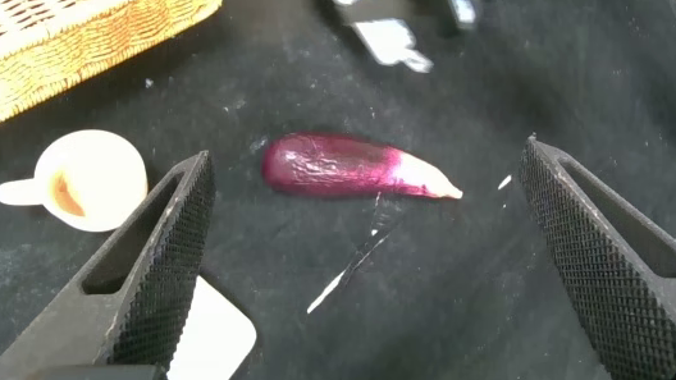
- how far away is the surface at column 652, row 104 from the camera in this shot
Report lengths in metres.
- I'd estimate 0.511m.
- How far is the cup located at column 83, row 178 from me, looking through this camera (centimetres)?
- About 24.9cm.
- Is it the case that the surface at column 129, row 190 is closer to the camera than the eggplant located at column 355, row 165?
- Yep
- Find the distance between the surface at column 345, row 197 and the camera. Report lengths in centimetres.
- Depth: 32.7cm.
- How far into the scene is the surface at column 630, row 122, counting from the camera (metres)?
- Roughly 0.487m from the viewpoint.
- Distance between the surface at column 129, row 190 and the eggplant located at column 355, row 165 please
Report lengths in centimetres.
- The distance is about 14.9cm.
